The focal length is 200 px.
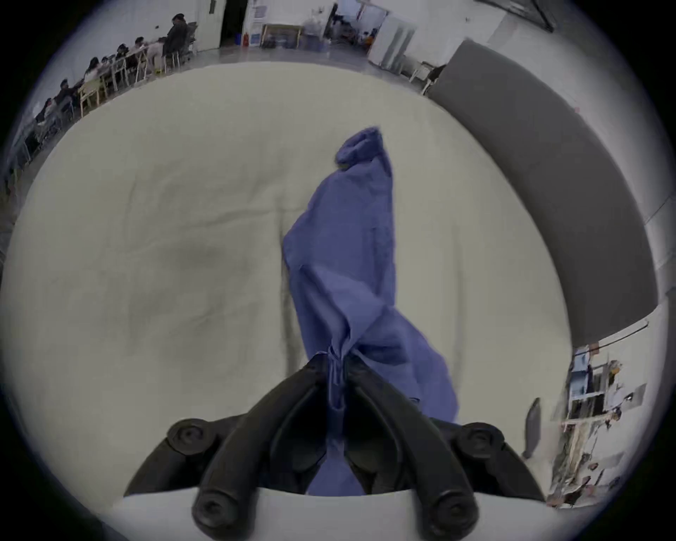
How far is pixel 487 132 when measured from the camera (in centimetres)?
58.9

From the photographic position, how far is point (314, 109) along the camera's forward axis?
32.0 centimetres

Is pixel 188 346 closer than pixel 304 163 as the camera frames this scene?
Yes

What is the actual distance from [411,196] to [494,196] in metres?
0.372

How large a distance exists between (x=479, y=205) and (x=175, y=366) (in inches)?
22.17

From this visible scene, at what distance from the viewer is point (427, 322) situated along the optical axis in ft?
0.696

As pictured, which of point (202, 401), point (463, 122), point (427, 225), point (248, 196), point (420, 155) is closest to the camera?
point (202, 401)

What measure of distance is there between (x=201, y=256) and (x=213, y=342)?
8.2 cm

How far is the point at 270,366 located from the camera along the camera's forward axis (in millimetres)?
149

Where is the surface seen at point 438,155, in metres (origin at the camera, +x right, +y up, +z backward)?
(0.239, 0.278, -0.389)

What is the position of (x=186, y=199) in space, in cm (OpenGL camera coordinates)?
(-17.4, 8.2, -17.7)

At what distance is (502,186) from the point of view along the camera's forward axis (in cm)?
50.7

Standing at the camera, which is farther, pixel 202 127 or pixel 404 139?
pixel 404 139

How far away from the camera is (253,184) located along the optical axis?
20.9cm

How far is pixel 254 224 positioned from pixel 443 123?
813mm

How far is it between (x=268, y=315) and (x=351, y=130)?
0.347 metres

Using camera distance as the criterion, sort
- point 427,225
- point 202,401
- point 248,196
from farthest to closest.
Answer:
point 427,225 → point 248,196 → point 202,401

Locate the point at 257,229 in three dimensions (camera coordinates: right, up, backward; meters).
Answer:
(-0.082, 0.043, -0.190)

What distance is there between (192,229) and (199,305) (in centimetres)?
8.2

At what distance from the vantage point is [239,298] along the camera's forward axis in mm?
162

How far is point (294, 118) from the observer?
287 millimetres

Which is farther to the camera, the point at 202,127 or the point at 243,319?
the point at 202,127

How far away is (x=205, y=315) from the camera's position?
14.6 centimetres
